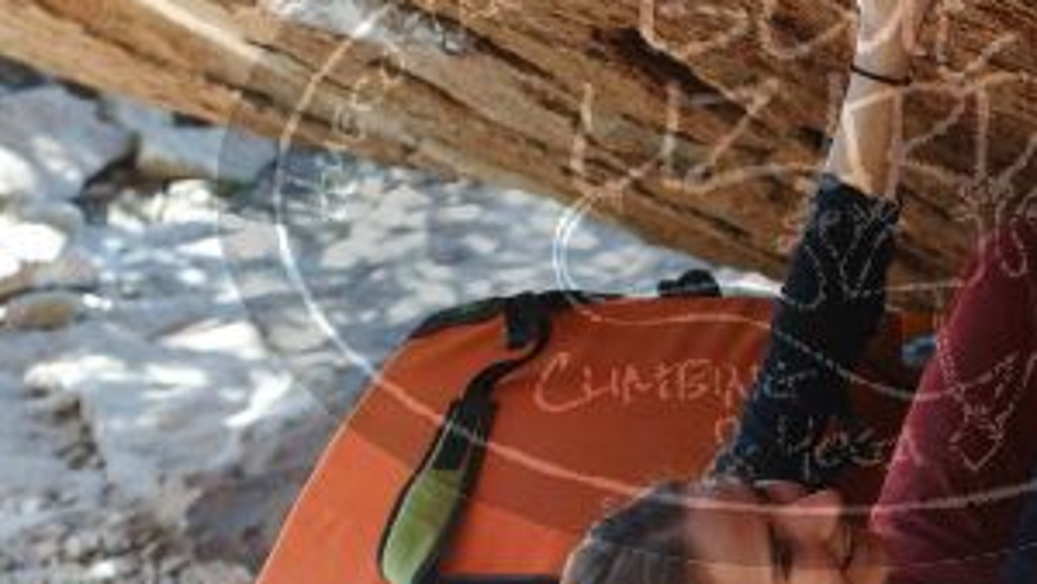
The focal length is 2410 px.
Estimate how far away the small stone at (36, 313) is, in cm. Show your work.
Edge pixels: (1, 309), (86, 307)
Actual size ≈ 25.5 cm
Size in the image = sqrt((86 - 1)^2 + (309 - 307)^2) = 85 px
Depth = focal length * actual size / size in the image = 2410 * 25.5 / 85 = 723.0 cm
